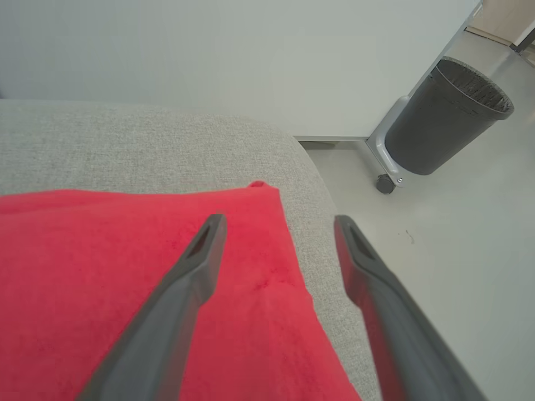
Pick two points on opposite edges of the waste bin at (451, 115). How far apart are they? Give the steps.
Physical size ≈ 38.8 cm
Edges: (409, 170), (484, 75)
Size in pixels = √((484 − 409)² + (170 − 75)²) = 121 px
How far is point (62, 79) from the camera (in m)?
0.475
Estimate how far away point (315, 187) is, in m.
0.293
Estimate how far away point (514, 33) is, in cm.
270.2
